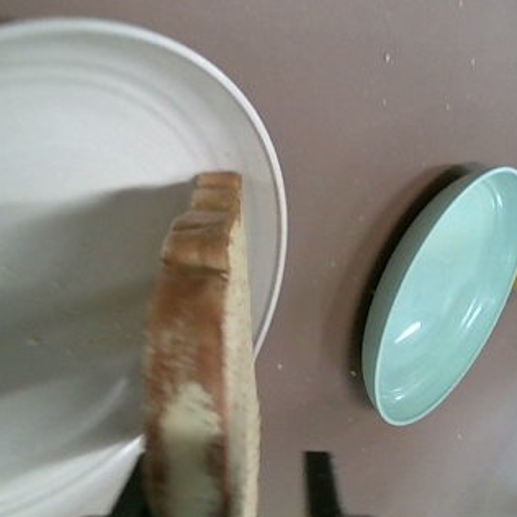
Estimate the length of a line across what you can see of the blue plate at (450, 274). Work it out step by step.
Actual size ≈ 19.5 cm
Edge pixels: (381, 414), (505, 167)
Size in the image = √((505 - 381)² + (414 - 167)²) = 276 px
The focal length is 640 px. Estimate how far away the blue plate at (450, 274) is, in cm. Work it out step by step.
Distance = focal length · actual size / size in the image = 640 · 19.5 / 276 = 45.2 cm
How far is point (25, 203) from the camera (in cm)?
20.4
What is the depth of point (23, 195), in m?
0.203
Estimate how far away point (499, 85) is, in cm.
44.5
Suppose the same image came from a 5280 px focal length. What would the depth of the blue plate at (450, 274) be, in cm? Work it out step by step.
Distance = focal length · actual size / size in the image = 5280 · 19.5 / 276 = 373.0 cm
